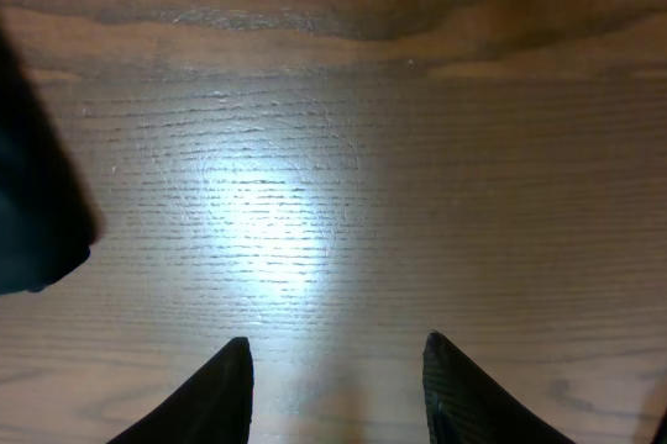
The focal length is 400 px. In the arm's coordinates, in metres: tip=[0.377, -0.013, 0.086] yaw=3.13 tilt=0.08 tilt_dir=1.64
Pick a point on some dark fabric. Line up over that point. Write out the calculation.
Dark fabric: pixel (19, 223)
Going straight down, the gripper lands at: (334, 190)
Gap right in the picture ≈ -0.136 m
Gap up in the picture ≈ -0.009 m
Picture right, in the arm's axes = (cos(yaw), sin(yaw)) = (cos(3.13), sin(3.13)) = (-1.000, 0.012)
Picture up, in the arm's axes = (-sin(yaw), cos(yaw)) = (-0.012, -1.000)
Move = gap right × picture right + gap up × picture up = -0.136 × (-1.000, 0.012) + (-0.009) × (-0.012, -1.000) = (0.136, 0.007) m
Target = tip + move = (0.377, -0.013) + (0.136, 0.007) = (0.513, -0.006) m
Length of the move = √(0.136² + 0.007²) = 0.136 m
Lined up before the move (within 0.02 m)? 0.136 ≥ 0.02, so no
